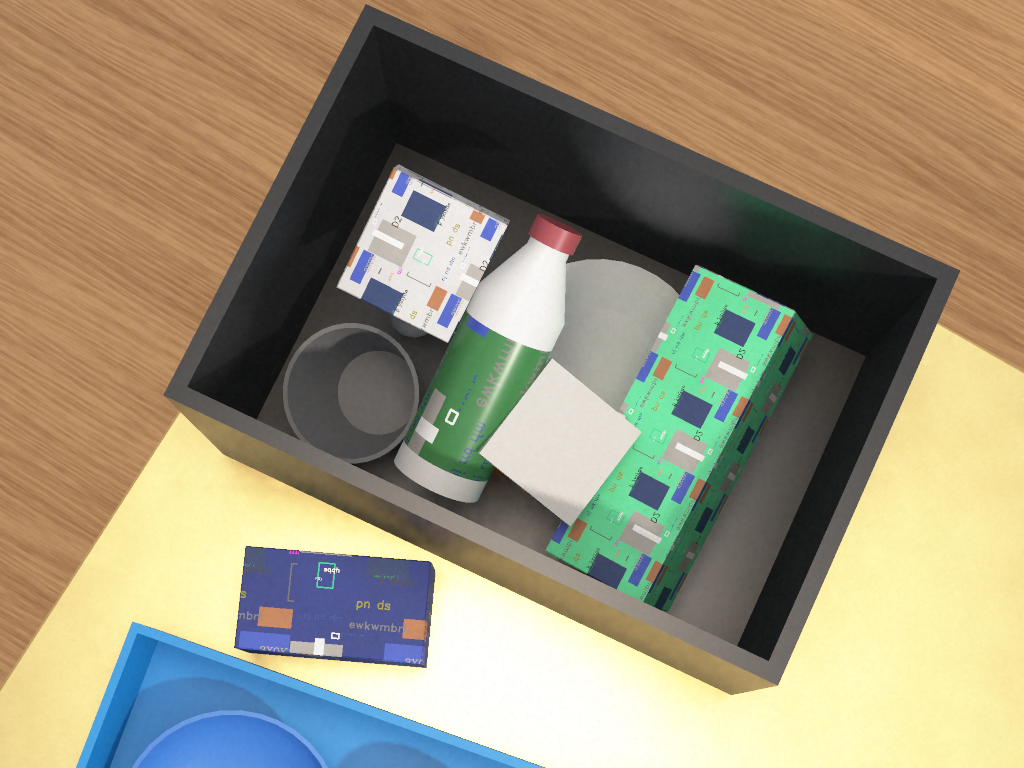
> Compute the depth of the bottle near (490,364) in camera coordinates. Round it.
Depth: 109 cm.
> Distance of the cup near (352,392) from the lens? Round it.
It's about 125 cm away.
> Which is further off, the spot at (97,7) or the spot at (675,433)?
That's the spot at (97,7).
